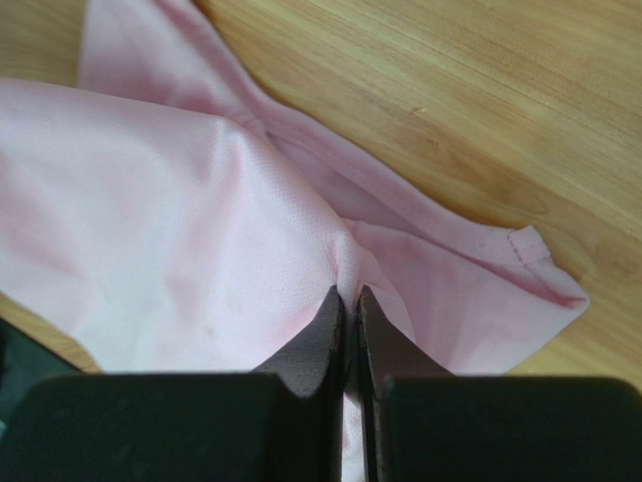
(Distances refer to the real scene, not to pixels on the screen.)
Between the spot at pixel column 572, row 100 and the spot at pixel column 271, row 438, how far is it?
~15.7 cm

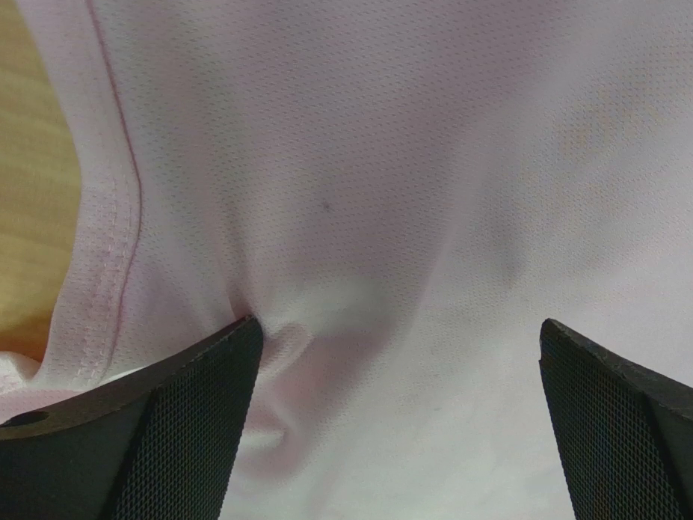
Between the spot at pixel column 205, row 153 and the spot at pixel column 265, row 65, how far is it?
~2.6 cm

